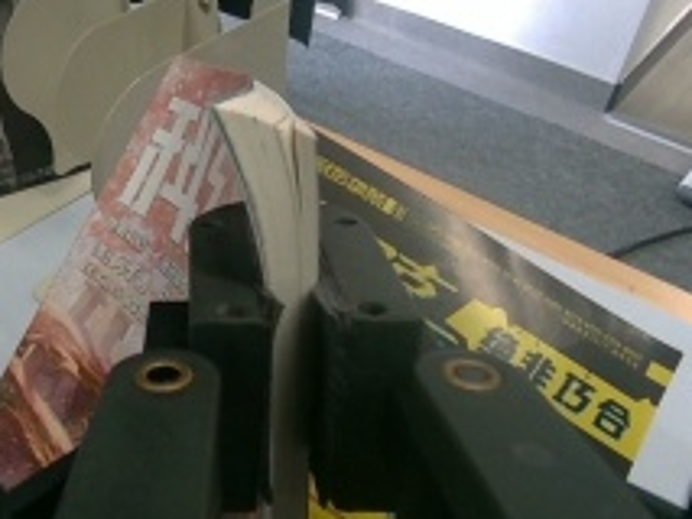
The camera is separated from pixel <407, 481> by 0.077 meters.
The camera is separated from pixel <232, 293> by 0.081 meters.
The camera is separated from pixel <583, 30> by 1.776 meters.
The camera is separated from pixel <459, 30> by 1.918 meters.
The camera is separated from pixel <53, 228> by 0.450 meters.
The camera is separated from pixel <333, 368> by 0.079 meters.
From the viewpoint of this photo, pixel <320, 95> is 1.800 meters away.
